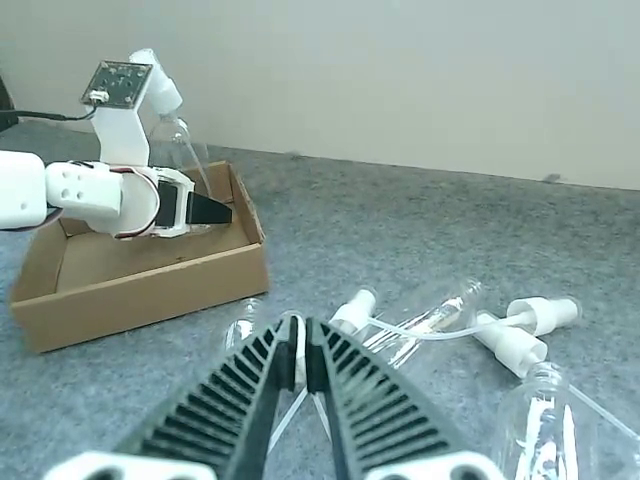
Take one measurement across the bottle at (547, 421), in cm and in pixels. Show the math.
Actual size: about 5.1 cm
Endpoints: (498, 421), (596, 421)
Size in pixels = 596 - 498 = 98 px
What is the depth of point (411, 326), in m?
0.29
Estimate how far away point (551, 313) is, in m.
0.26
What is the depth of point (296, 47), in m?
0.45
